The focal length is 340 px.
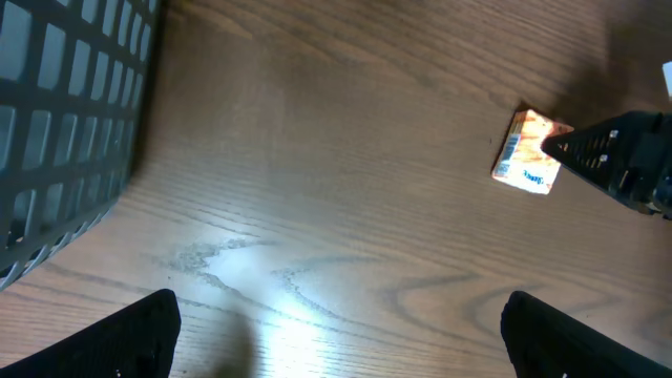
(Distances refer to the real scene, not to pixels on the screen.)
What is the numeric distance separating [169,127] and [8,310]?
217mm

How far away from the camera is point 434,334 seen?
1.225ft

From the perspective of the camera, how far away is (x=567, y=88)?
36.4 cm

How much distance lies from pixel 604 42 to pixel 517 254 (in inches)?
9.74

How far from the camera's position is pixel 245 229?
32.7 cm

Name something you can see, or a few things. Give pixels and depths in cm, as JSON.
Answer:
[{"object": "packet", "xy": [525, 158], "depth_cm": 34.1}]

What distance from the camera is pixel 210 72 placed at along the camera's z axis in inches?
12.01

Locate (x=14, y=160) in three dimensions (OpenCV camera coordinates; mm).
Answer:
(-131, -12, 136)

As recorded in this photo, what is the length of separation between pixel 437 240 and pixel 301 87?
0.21 meters

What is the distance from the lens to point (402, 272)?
1.175 ft

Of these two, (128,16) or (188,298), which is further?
(188,298)

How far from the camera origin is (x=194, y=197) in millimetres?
316

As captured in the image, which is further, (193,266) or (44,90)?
(193,266)

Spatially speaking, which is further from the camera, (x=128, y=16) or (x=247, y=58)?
(x=247, y=58)

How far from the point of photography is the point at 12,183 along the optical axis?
0.453 ft

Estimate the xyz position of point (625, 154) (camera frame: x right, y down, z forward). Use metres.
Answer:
(0.217, -0.027, 0.256)

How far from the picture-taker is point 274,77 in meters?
0.31
